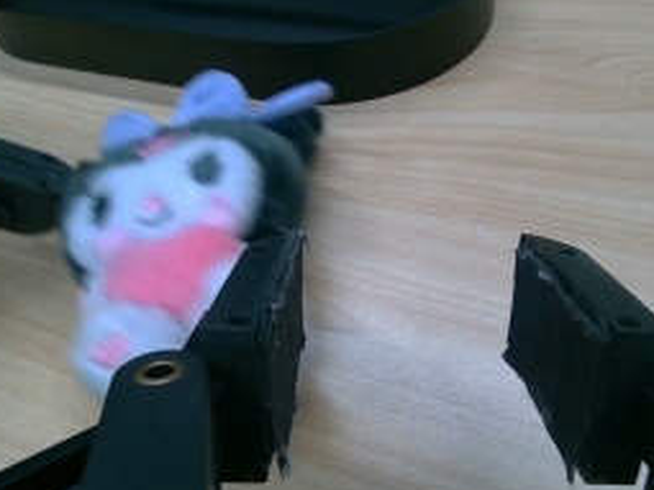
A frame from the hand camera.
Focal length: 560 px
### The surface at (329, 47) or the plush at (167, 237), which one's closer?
The closer one is the plush at (167, 237).

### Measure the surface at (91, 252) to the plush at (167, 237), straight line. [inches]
Estimated: 1.3 inches.

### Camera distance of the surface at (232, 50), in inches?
Roughly 9.3 inches.

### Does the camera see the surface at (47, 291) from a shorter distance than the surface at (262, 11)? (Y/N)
Y.

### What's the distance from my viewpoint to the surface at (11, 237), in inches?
8.6 inches, roughly.

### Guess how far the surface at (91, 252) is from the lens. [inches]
5.8 inches.

